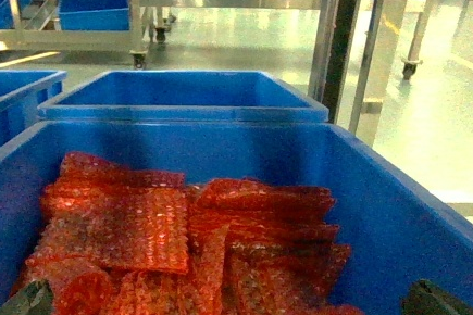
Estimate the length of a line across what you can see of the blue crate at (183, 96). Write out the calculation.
True size ≈ 34.8 cm
Edges: (60, 95), (305, 97)
Size in pixels = sqrt((305 - 60)^2 + (97 - 95)^2) = 245 px
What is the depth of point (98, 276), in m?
0.316
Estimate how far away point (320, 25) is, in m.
0.754
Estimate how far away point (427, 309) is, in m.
0.092
